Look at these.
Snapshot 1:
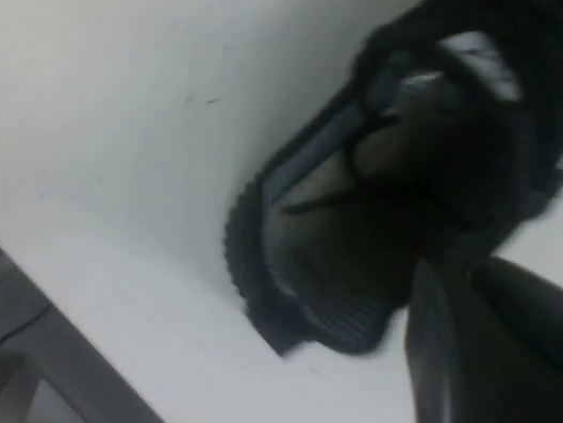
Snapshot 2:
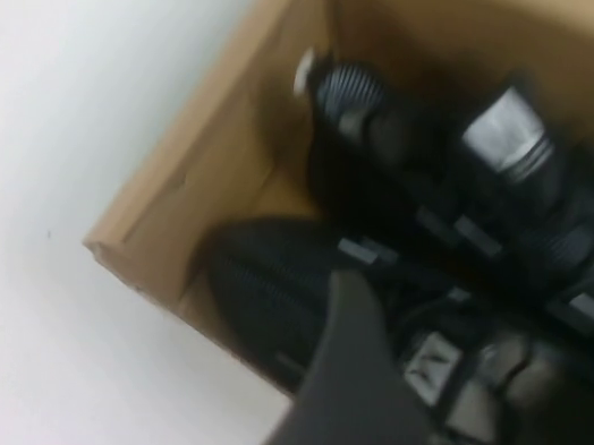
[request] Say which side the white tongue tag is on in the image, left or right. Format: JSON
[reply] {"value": "right"}
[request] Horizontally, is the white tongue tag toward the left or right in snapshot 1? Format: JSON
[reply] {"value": "right"}
